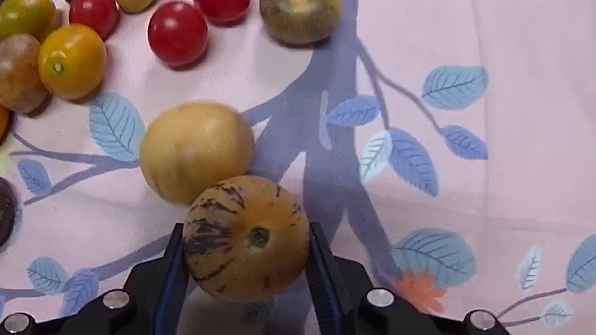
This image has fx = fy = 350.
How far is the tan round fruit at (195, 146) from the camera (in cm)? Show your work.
True span ~ 4.4 cm
Edges: (143, 176), (244, 119)
Span in pixels = sqrt((244 - 143)**2 + (176 - 119)**2) = 116 px
Distance = focal length * true span / span in pixels = 350 * 4.4 / 116 = 13.3 cm
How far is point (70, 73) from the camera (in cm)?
14.6
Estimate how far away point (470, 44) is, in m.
0.171
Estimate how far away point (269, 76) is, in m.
0.173
